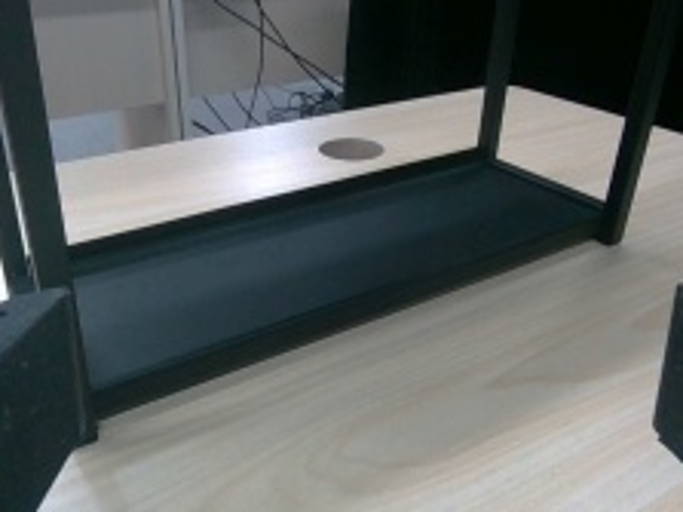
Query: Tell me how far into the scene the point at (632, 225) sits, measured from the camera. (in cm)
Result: 44.5 cm, roughly.
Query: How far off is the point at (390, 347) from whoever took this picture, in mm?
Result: Depth: 320 mm.
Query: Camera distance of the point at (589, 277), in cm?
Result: It's roughly 38.4 cm from the lens.
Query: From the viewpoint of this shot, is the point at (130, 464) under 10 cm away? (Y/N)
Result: N
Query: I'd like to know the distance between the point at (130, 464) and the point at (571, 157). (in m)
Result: Around 0.447 m, point to point.
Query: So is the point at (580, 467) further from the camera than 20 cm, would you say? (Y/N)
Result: Y
